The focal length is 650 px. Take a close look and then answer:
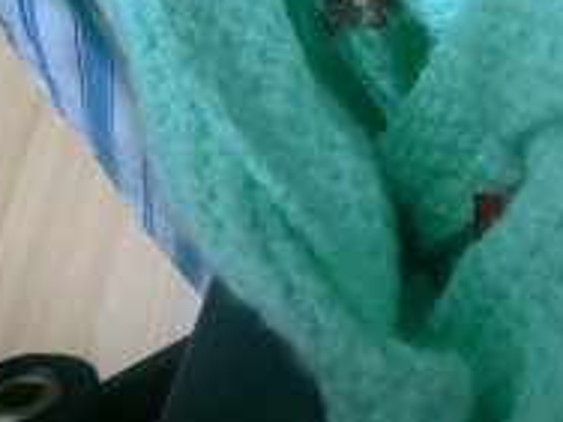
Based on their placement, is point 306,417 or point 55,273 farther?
point 55,273

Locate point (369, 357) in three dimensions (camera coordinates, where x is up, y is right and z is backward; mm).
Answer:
(-14, 9, -63)

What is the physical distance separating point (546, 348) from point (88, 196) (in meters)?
0.23

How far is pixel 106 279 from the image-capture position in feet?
0.87

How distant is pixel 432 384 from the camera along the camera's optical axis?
0.06 m

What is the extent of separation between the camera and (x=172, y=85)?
0.237ft

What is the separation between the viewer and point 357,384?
6.2cm

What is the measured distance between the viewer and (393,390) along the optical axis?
0.202 feet

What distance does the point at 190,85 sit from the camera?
0.234 feet

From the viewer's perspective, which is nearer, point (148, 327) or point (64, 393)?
point (64, 393)

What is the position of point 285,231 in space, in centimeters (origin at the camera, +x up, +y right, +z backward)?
(-0.2, 0.1, -7.0)

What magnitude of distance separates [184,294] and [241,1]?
0.19 metres

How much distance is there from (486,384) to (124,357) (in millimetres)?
214

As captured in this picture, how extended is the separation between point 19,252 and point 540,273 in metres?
0.25

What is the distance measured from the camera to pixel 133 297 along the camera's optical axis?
0.26 m

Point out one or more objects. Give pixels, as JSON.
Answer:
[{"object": "blue-and-white striped fabric", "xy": [46, 13]}, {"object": "green cloth", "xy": [543, 193]}]

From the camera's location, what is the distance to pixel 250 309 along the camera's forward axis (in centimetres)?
7.5
